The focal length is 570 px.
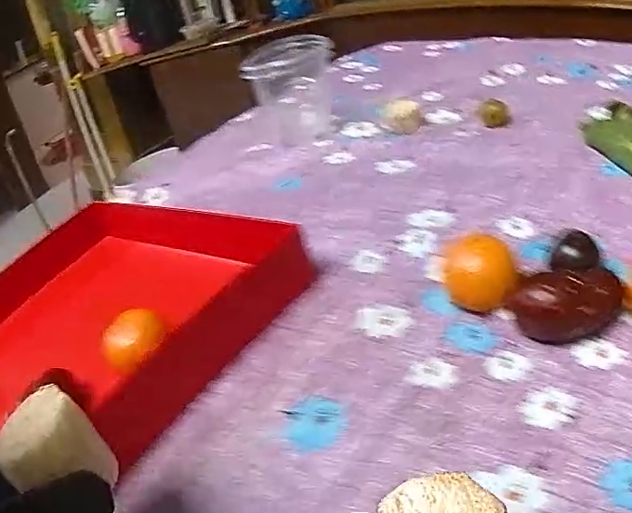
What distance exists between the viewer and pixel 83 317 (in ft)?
1.155

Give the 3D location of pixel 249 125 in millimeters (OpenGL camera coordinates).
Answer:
(-71, 134, -575)

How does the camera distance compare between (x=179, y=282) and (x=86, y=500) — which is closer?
(x=86, y=500)

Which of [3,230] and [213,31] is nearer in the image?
[213,31]

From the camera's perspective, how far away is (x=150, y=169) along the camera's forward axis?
208.6 centimetres

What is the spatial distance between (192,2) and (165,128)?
66.4 centimetres

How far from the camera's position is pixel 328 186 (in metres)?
0.410

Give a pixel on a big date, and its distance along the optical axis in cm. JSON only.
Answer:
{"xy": [564, 306], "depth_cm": 21.0}

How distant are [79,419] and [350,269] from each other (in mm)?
182

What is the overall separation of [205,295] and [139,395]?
0.102m

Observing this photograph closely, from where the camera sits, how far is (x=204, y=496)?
20.3 centimetres

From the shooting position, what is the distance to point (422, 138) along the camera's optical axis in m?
0.449

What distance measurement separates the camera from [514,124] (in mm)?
437

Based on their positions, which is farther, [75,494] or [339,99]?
[339,99]

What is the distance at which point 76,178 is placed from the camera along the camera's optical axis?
235.5 cm

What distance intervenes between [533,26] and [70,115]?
1.795m

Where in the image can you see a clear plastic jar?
(290, 101)

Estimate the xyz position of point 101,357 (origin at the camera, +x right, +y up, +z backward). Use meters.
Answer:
(-0.123, -0.051, -0.305)

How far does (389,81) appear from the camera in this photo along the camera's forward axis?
0.608 m
